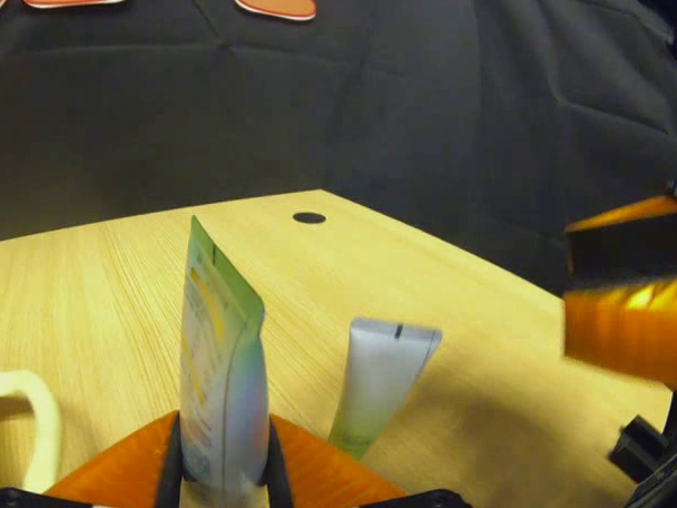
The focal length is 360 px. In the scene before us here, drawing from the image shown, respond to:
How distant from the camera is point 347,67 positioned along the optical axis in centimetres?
39.7

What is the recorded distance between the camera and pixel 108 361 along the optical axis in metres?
0.154

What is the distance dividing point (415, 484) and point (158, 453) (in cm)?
11.0

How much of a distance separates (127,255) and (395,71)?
0.437 meters

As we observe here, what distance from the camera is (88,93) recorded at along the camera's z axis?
227mm

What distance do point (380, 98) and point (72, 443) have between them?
517mm

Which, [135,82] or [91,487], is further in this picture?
[135,82]

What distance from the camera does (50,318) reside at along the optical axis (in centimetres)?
17.0

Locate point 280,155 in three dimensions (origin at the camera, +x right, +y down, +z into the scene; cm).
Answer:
(-6.6, -13.6, 41.0)

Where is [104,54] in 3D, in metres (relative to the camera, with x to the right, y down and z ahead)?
(-0.190, -0.213, 0.217)

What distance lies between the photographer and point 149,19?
0.227 meters

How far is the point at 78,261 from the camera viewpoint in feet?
0.778

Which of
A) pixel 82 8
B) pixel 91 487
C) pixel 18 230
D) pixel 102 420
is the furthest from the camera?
pixel 18 230

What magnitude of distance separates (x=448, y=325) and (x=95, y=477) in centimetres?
22.7

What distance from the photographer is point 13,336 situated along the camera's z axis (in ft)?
0.475

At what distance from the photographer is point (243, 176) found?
15.50 inches

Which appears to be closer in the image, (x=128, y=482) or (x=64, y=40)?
(x=128, y=482)
